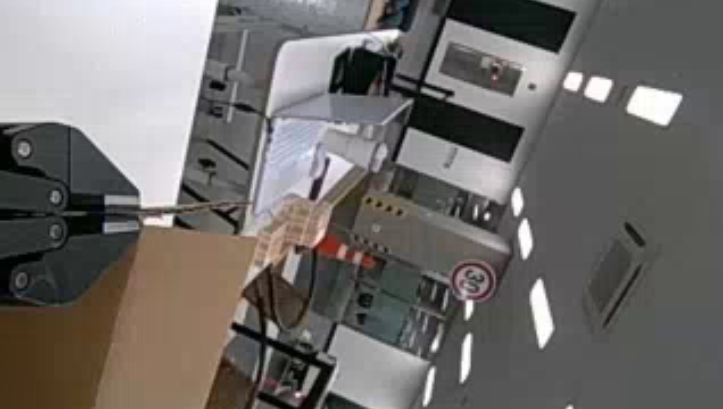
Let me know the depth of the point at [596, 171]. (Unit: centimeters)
576.5 cm

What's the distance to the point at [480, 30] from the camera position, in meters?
10.211 m

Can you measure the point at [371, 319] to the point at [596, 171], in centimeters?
820.4 cm

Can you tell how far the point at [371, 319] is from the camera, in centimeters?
1283.0 cm

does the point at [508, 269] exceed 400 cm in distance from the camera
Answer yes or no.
yes

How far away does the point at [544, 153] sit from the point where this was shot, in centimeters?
923.1 cm

